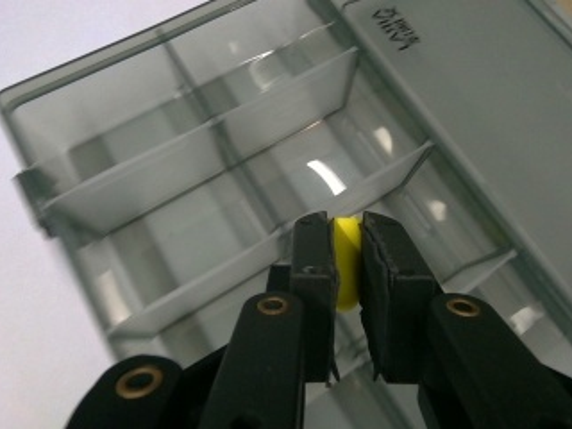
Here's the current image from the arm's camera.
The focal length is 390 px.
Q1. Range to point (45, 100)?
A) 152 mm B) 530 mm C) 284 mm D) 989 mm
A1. A) 152 mm

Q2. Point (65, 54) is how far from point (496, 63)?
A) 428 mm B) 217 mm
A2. B) 217 mm

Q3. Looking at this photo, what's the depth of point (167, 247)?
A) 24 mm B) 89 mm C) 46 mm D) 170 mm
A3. D) 170 mm

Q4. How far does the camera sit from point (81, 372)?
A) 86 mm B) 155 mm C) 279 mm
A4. B) 155 mm

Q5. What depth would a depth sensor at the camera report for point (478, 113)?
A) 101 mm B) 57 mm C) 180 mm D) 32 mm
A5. C) 180 mm

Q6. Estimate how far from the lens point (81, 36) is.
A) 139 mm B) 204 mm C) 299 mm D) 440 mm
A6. B) 204 mm

